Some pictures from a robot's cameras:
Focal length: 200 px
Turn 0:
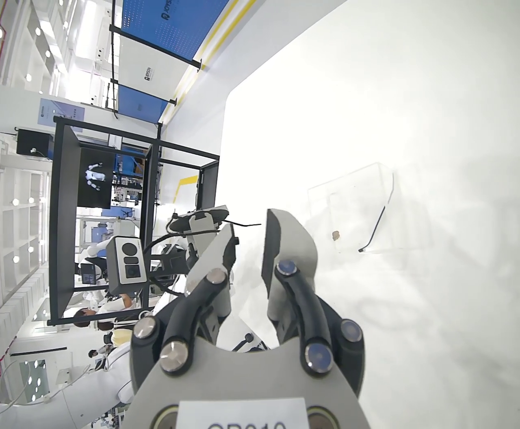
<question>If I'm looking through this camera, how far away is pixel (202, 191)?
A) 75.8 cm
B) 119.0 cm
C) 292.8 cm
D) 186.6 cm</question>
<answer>B</answer>
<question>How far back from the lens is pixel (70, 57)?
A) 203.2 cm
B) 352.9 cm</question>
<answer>B</answer>
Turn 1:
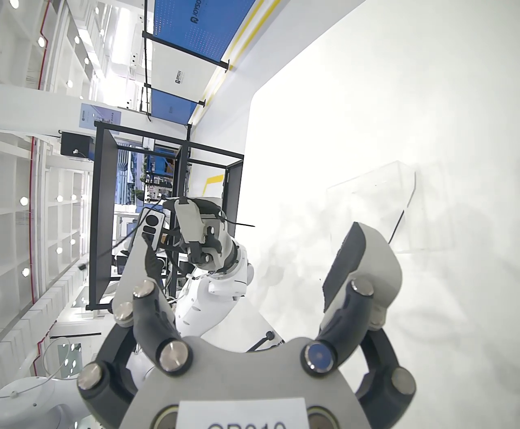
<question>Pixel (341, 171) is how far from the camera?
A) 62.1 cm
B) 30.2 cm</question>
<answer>B</answer>
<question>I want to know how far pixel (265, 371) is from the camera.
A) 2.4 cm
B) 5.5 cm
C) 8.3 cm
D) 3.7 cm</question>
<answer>B</answer>
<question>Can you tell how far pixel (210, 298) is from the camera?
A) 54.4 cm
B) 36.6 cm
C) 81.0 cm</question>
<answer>B</answer>
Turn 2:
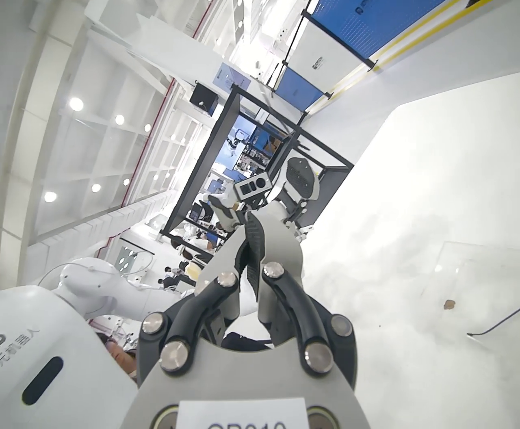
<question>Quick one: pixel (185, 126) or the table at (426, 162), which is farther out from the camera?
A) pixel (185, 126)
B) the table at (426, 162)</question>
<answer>A</answer>
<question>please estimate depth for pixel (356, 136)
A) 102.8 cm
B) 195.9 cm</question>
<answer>B</answer>
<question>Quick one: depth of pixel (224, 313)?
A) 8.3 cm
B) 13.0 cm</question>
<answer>A</answer>
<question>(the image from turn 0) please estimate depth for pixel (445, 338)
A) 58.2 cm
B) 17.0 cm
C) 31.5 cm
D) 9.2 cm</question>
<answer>B</answer>
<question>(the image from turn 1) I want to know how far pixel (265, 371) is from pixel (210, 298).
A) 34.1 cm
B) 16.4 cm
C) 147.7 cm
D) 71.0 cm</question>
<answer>A</answer>
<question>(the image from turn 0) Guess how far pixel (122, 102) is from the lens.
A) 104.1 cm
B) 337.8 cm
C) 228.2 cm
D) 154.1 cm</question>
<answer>B</answer>
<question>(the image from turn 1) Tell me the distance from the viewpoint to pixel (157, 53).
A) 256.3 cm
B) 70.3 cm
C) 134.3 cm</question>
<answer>A</answer>
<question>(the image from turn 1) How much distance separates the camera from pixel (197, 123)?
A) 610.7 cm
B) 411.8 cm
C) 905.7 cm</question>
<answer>B</answer>
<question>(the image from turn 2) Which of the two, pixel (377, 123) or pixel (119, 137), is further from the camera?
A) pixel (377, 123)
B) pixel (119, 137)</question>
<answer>B</answer>
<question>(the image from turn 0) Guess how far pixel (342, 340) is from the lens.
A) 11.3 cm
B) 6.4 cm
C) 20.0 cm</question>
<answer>B</answer>
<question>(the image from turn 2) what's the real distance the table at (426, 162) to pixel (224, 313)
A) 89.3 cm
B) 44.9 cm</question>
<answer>B</answer>
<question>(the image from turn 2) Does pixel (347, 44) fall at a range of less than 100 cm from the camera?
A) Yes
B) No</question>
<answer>B</answer>
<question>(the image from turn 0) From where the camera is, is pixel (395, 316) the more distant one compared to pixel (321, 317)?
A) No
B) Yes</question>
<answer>B</answer>
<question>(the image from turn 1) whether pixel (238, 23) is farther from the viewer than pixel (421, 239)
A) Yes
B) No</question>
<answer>A</answer>
